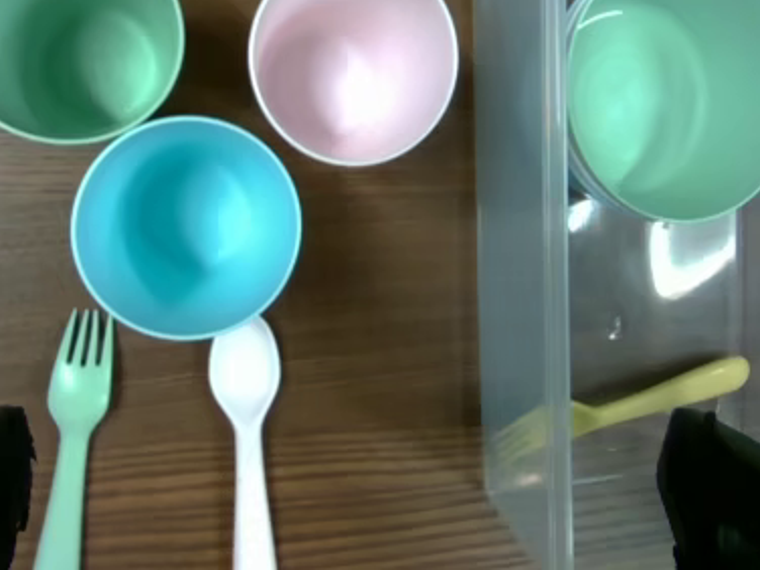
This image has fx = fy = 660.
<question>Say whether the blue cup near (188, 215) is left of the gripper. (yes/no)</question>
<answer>Yes.</answer>
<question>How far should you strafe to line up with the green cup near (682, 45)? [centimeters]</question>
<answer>16.7 right</answer>
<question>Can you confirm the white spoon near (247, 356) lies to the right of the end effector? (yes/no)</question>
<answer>No.</answer>
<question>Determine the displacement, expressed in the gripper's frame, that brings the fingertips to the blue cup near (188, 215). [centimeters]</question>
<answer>7.3 left, 6.3 down, 19.7 forward</answer>
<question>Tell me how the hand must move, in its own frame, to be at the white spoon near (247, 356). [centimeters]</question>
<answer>4.7 left, 12.5 down, 17.4 forward</answer>
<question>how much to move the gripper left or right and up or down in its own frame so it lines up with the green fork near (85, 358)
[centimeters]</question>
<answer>11.8 left, 11.8 down</answer>
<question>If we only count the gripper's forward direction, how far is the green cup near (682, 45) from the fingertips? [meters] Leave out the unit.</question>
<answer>0.260</answer>
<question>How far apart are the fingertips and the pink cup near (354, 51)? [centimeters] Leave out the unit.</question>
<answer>24.0</answer>
